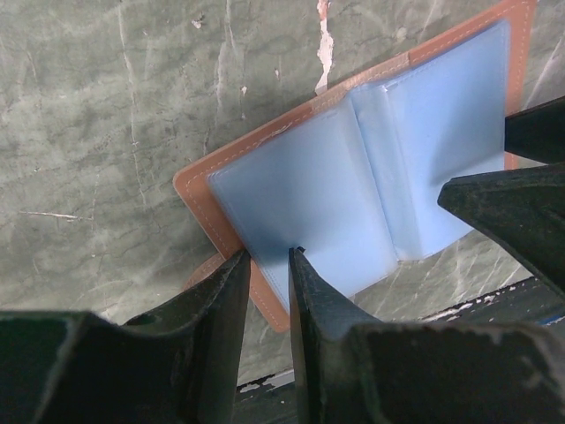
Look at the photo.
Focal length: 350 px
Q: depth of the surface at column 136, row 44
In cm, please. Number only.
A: 10.5
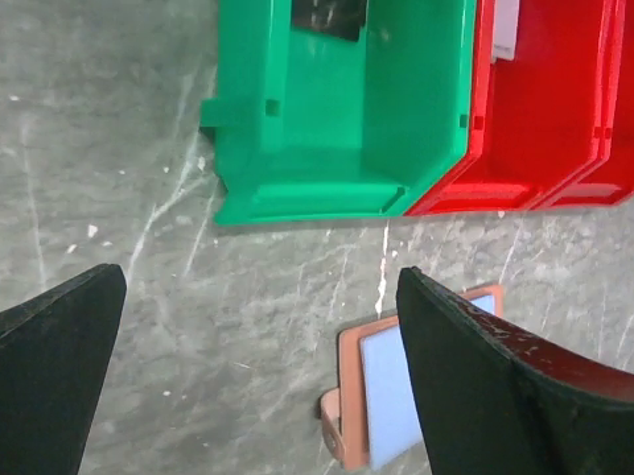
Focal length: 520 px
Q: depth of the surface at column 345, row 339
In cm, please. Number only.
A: 34.8
